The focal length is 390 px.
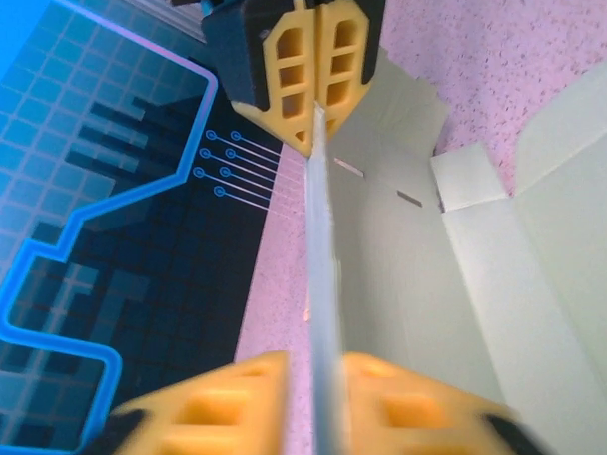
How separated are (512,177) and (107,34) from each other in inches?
24.99

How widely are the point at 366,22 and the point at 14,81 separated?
0.58m

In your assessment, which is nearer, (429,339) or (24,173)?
(429,339)

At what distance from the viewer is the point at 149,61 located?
629 mm

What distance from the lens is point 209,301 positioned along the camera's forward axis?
55.8 cm

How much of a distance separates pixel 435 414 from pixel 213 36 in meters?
0.15

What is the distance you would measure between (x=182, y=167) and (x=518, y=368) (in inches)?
21.13

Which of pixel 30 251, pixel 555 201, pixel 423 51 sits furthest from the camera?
pixel 30 251

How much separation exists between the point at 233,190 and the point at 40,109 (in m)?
0.28

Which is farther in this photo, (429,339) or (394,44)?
(394,44)

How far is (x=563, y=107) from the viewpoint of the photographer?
0.704 feet

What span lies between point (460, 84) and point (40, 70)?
55.8 cm

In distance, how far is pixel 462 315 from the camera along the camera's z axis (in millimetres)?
193

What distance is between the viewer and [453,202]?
0.807ft

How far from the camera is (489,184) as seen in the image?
0.792 ft

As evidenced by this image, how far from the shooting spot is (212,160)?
0.63m

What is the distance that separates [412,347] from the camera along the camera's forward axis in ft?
0.52

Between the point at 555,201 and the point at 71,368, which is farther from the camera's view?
the point at 71,368

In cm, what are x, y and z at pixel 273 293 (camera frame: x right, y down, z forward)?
(-3.9, 8.6, 50.5)

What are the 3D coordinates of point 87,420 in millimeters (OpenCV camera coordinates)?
(-251, 224, 449)

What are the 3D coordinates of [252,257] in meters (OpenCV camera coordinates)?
(-0.080, 0.048, 0.610)

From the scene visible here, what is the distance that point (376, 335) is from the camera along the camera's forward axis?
0.14 metres

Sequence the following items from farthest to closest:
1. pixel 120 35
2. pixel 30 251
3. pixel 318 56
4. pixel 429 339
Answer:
pixel 120 35, pixel 30 251, pixel 429 339, pixel 318 56
